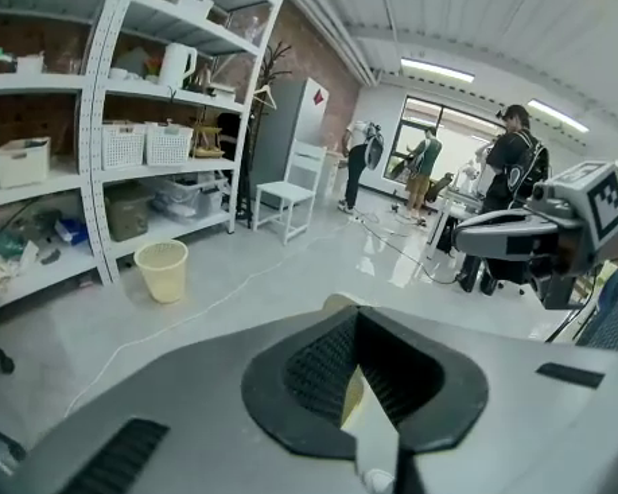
**Checking: how far is point (263, 73) from my camera right now?**
I'd say 1.63 metres.

**Would you say point (256, 152) sits under 5.5 metres away from the camera? (Y/N)**
Y.

**Estimate depth: point (510, 104).**
Roughly 2.29 metres.

**Quick one: depth of point (380, 116)?**
It's roughly 4.04 metres from the lens.

